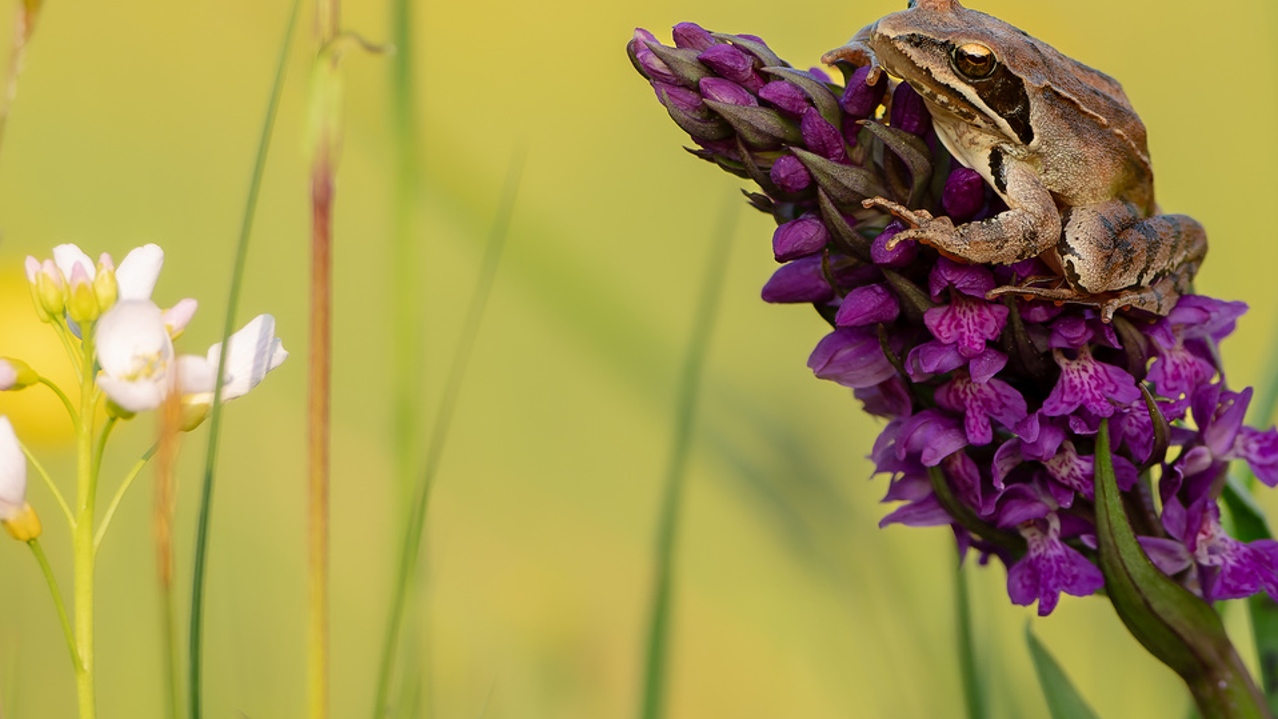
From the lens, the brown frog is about 16.8 centimetres away.
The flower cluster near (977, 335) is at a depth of 14.6 centimetres.
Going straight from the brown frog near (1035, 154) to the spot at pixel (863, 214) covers 2.7 centimetres.
